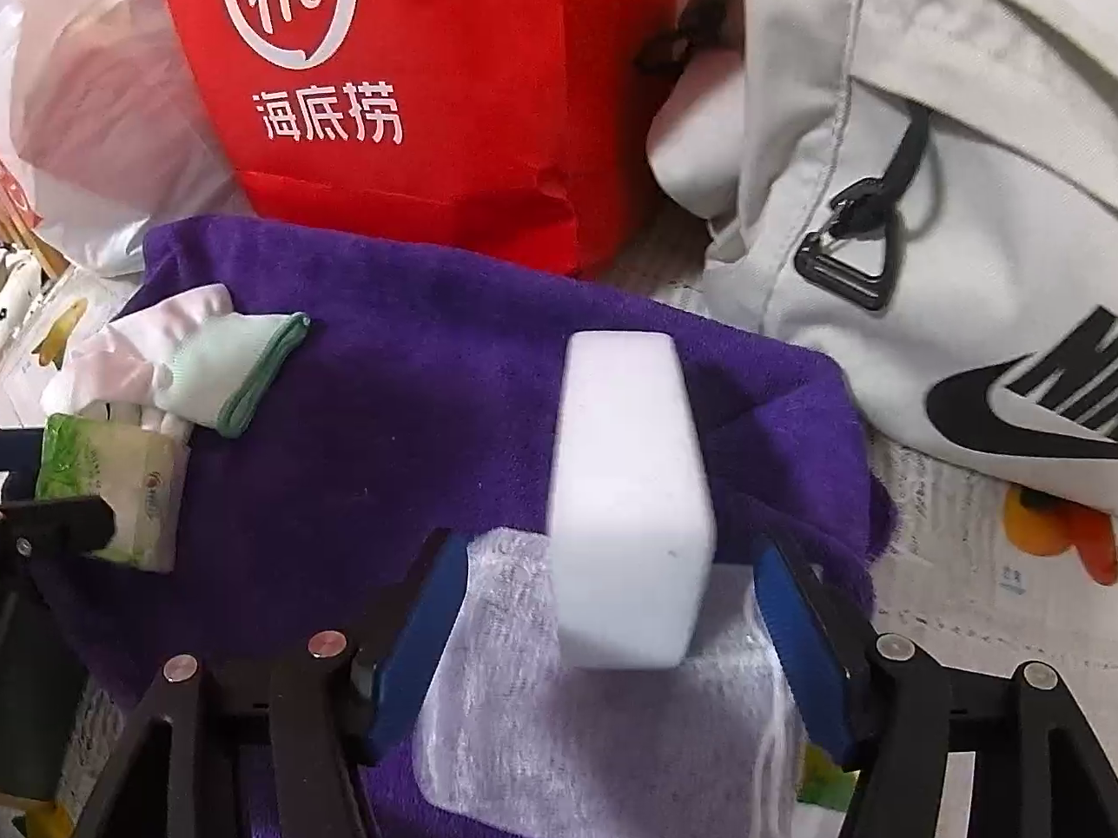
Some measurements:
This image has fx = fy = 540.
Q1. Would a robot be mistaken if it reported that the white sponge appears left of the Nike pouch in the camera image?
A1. no

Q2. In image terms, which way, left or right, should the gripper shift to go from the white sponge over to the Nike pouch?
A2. right

